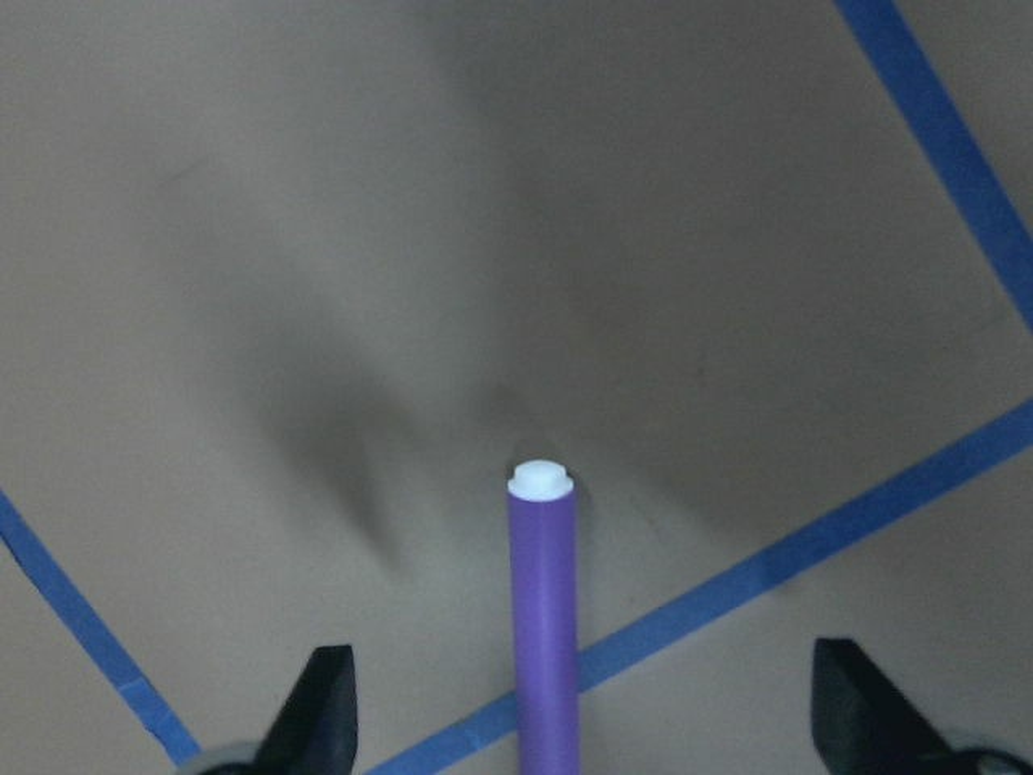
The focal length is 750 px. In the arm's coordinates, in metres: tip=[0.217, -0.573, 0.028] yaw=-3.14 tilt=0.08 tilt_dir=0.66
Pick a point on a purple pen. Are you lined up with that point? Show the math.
Purple pen: at (543, 532)
Spot straight below the gripper: (578, 619)
Error right in the picture ≈ -0.008 m
Error up in the picture ≈ 0.023 m
Picture right, in the arm's axes = (cos(yaw), sin(yaw)) = (cos(-3.14), sin(-3.14)) = (-1.000, -0.002)
Picture up, in the arm's axes = (-sin(yaw), cos(yaw)) = (0.002, -1.000)
Move = error right × picture right + error up × picture up = -0.008 × (-1.000, -0.002) + 0.023 × (0.002, -1.000) = (0.008, -0.023) m
Target = tip + move = (0.217, -0.573) + (0.008, -0.023) = (0.225, -0.596) m
Length of the move = √(0.008² + (-0.023)²) = 0.024 m
Lined up (within 0.02 m)? 0.024 ≥ 0.02, so no
